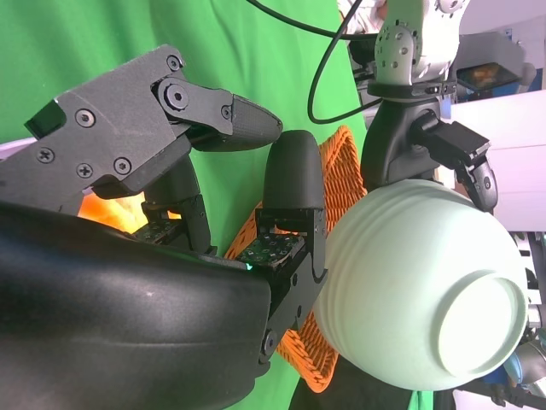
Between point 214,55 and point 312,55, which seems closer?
point 214,55

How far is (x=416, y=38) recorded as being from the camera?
27.0 centimetres

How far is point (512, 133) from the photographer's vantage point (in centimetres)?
234.7

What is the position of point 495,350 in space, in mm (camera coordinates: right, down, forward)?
(188, 127, 283)

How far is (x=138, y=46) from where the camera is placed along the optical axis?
0.261 meters

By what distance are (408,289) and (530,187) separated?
295.4 cm

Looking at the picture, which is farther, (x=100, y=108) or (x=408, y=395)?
(x=408, y=395)

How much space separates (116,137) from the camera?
0.300 ft

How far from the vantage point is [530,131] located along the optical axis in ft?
7.548

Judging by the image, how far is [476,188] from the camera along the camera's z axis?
10.96 inches

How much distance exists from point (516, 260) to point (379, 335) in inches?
5.23

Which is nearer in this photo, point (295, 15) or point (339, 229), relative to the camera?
point (339, 229)

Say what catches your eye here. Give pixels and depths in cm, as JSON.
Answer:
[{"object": "bread", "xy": [106, 210], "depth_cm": 20.0}, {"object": "basket", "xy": [340, 192], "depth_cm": 51.4}, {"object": "bowl", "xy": [423, 290], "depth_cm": 24.7}]

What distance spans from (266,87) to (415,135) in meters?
0.213

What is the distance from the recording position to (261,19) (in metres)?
0.434

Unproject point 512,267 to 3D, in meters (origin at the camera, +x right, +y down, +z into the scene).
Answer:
(0.191, 0.052, 0.267)

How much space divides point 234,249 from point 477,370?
241 mm

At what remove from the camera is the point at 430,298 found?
24.7 centimetres
